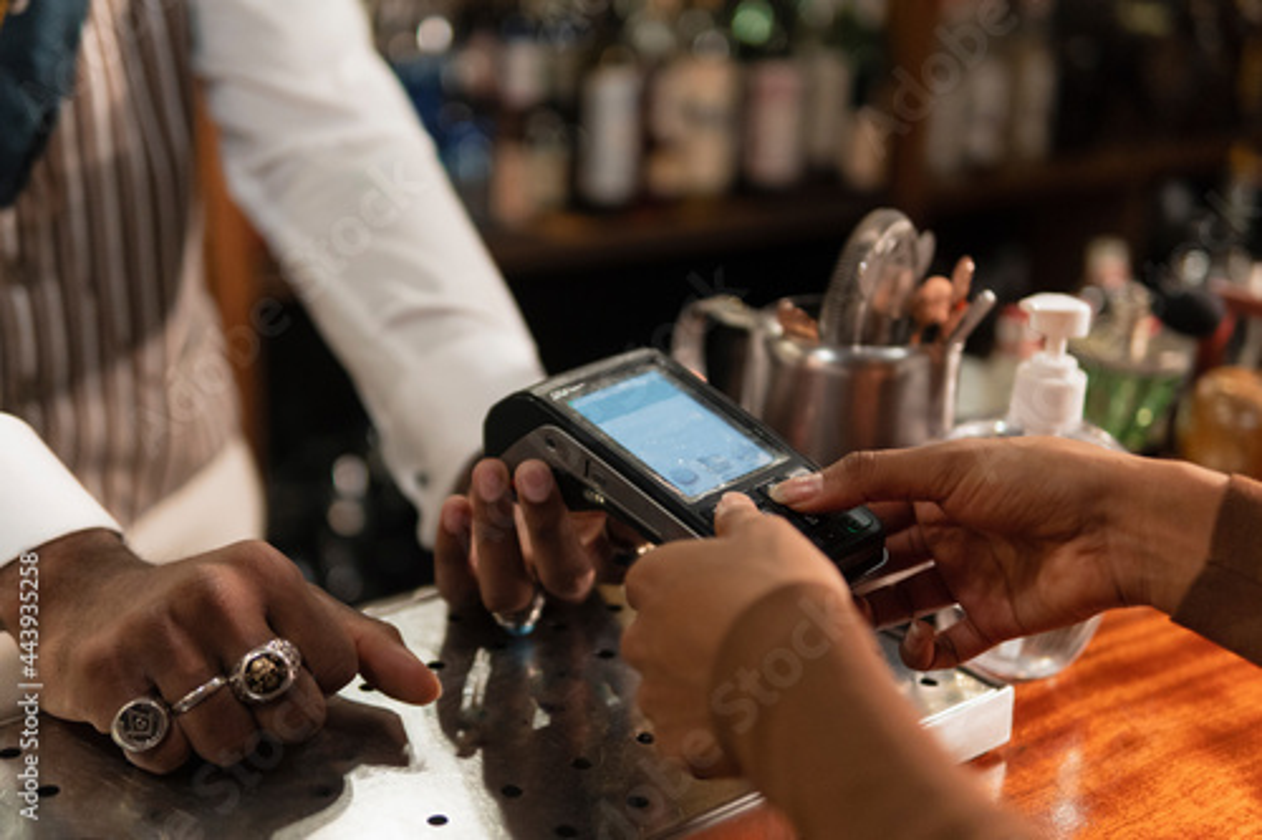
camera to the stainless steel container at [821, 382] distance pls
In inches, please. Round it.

35 inches

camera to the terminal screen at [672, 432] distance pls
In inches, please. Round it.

31 inches

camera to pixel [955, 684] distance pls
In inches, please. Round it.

32 inches

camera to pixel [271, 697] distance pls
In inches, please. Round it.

29 inches

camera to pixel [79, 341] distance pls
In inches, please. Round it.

44 inches

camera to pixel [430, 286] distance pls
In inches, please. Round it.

43 inches

